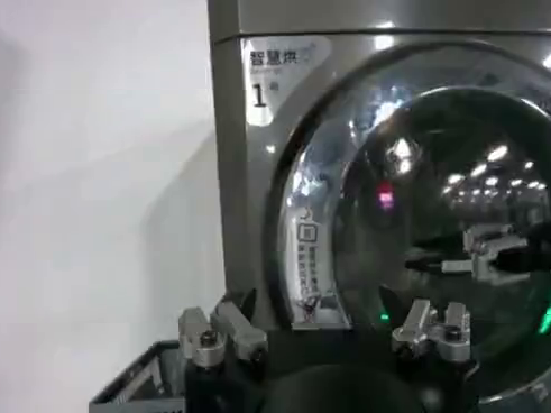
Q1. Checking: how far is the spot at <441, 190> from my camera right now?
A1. It's 53.8 cm away.

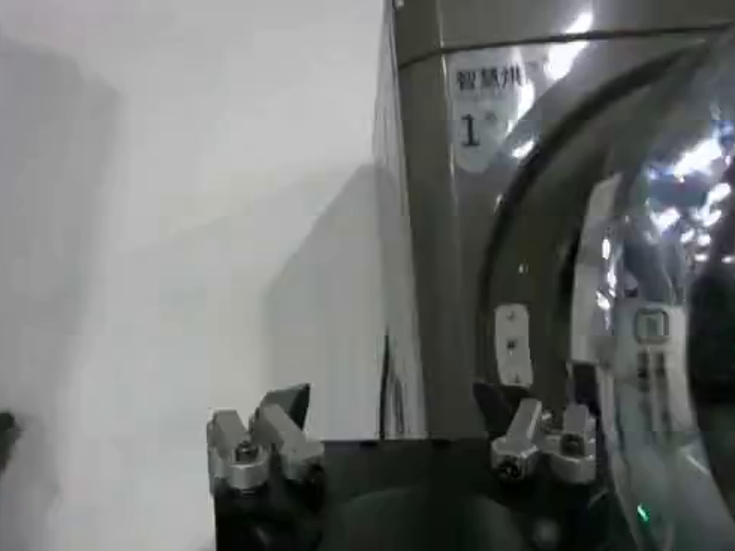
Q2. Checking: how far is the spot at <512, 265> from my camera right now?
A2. It's 50.0 cm away.

